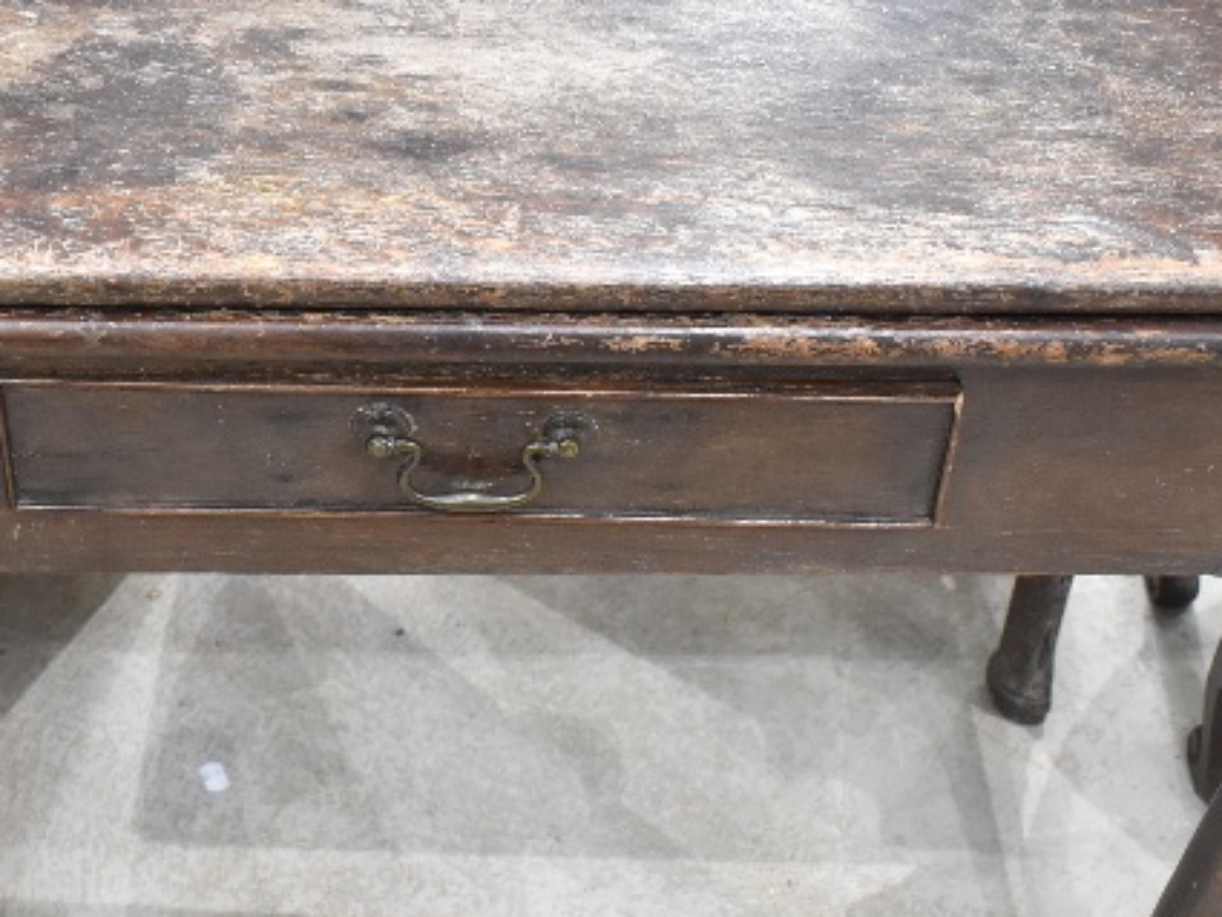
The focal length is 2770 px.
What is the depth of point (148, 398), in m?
1.101
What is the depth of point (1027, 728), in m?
1.719
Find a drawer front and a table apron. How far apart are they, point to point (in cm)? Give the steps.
Drawer front: at (478, 449), depth ≈ 111.9 cm
Table apron: at (343, 492), depth ≈ 113.6 cm
Difference across the image ≈ 5.9 cm
Depth difference = 113.6 - 111.9 = 1.7 cm
Straight-line distance = sqrt(difference across the image^2 + depth difference^2) = sqrt(5.9^2 + 1.7^2) = 6.1 cm
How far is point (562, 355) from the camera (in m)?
1.070
